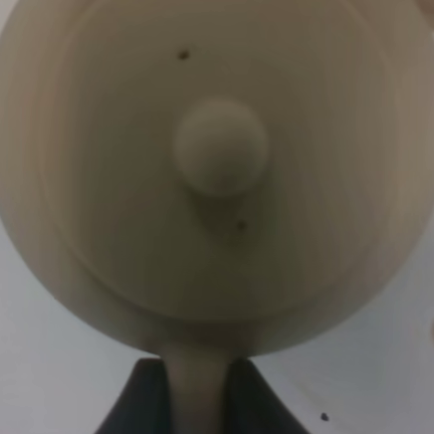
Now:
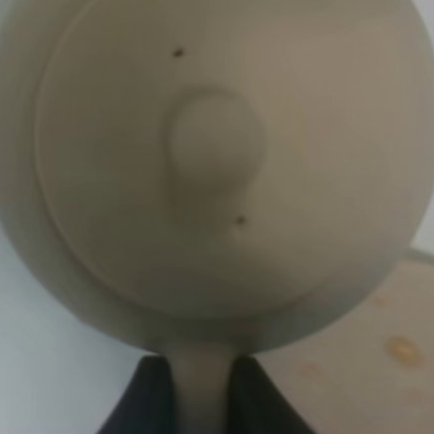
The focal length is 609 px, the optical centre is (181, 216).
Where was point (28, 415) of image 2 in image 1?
out of view
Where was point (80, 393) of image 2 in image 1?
out of view
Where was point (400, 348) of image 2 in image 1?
out of view
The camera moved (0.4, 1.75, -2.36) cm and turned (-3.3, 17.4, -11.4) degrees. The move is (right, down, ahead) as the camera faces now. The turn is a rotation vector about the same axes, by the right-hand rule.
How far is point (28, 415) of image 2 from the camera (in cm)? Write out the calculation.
In image 1: out of view, so can't triangulate
Estimated depth ~ 30.4 cm
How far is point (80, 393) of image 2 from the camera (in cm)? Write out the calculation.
In image 1: out of view, so can't triangulate
Estimated depth ~ 29.0 cm
